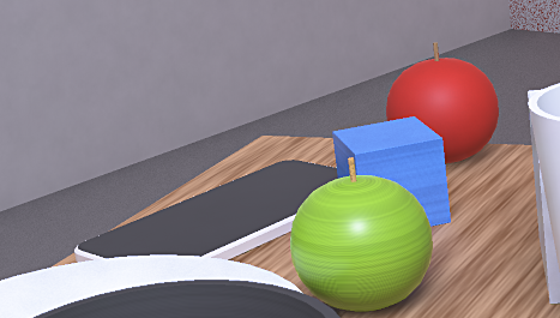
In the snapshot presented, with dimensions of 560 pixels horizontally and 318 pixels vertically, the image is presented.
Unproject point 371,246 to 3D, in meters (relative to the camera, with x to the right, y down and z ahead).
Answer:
(0.037, 0.036, 0.551)

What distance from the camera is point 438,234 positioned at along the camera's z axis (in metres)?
0.656

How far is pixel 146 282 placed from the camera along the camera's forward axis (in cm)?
60.9

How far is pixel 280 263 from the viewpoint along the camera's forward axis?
0.646 m

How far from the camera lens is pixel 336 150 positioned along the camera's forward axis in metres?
0.688

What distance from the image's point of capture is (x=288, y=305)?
1.081 feet

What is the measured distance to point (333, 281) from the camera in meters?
0.557

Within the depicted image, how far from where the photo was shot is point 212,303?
34.3 cm

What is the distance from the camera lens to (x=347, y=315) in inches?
22.83

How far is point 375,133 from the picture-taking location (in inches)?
26.62
